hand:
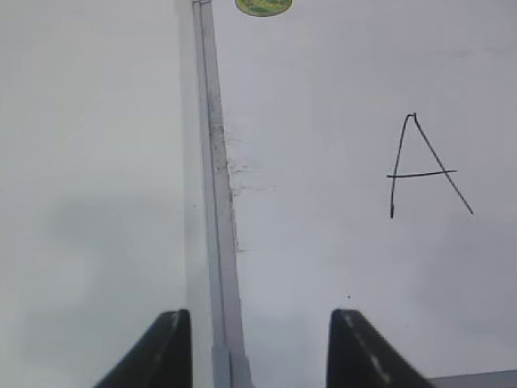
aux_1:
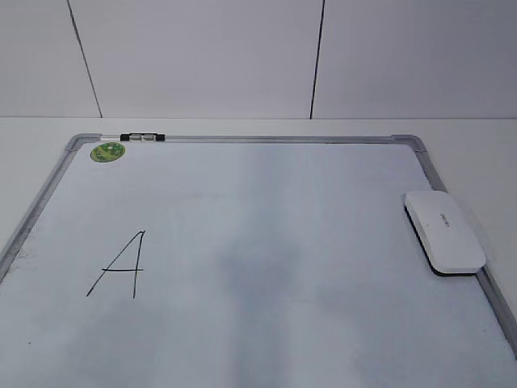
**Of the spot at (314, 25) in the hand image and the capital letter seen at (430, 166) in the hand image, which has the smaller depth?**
The capital letter seen at (430, 166) in the hand image is closer to the camera.

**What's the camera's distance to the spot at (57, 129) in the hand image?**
Around 0.435m.

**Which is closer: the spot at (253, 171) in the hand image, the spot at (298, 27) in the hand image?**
The spot at (253, 171) in the hand image is nearer the lens.

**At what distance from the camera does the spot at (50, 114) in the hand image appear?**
The depth is 0.446m.

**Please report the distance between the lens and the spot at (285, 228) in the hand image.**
Close to 0.367m.

